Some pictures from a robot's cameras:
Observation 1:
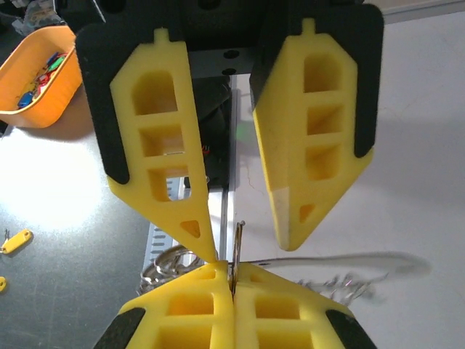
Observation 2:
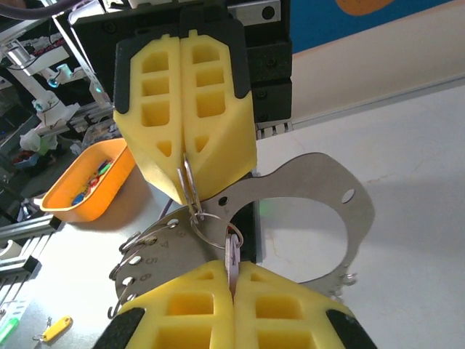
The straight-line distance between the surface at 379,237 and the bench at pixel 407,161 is 16.4 centimeters.
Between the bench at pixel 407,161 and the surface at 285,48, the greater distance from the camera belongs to the bench at pixel 407,161.
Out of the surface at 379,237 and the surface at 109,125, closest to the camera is the surface at 379,237.
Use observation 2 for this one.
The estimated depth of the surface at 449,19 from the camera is 58.2 centimeters.
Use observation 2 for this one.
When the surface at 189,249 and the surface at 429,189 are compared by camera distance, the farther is the surface at 429,189.
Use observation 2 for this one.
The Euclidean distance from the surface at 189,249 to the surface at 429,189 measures 43.9 centimeters.
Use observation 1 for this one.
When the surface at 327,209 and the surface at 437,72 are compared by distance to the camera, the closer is the surface at 327,209.
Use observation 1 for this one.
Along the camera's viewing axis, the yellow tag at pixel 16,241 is 45.4 centimeters out.
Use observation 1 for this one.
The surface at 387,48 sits 49.2 centimeters from the camera.
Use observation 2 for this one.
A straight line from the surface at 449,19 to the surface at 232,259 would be 75.1 centimeters long.
